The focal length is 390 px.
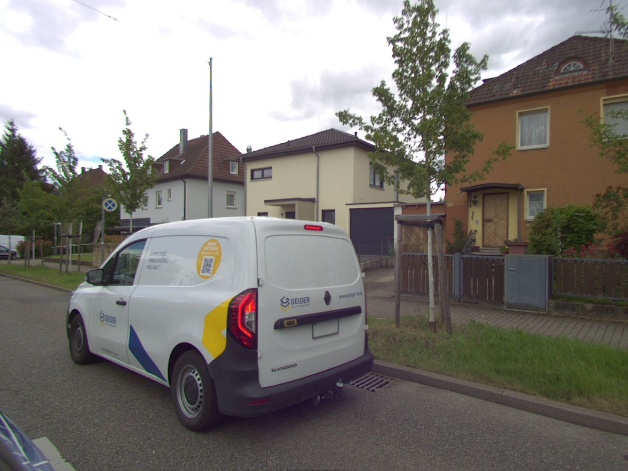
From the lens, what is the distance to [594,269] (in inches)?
273

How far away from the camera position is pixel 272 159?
984 inches

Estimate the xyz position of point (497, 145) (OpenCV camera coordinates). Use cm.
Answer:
(244, -117, 519)

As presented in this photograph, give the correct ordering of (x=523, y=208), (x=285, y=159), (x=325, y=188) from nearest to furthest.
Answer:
(x=523, y=208)
(x=325, y=188)
(x=285, y=159)

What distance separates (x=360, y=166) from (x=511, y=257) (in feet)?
49.2

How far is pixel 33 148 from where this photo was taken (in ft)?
156

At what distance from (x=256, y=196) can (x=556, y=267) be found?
20.4 metres

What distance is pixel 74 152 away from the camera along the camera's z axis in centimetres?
1757

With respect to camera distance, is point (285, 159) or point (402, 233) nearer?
point (402, 233)

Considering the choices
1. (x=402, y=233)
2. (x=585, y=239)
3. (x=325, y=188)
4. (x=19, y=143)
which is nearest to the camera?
(x=585, y=239)

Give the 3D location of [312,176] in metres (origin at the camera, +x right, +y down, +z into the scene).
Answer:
(-0.08, -3.36, 23.10)

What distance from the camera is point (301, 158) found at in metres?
23.6

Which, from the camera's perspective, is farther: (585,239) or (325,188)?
(325,188)

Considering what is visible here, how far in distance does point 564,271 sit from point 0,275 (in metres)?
23.6

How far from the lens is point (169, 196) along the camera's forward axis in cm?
3363

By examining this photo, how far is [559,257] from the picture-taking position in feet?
26.0

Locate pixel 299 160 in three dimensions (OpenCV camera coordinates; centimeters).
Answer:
(-89, -440, 2369)

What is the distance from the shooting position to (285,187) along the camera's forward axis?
24.3 m

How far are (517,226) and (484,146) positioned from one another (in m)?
3.39

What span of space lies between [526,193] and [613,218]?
159 inches

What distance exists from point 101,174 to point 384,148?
61996 mm

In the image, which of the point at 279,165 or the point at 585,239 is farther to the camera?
the point at 279,165

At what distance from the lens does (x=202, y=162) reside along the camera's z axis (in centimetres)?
3337
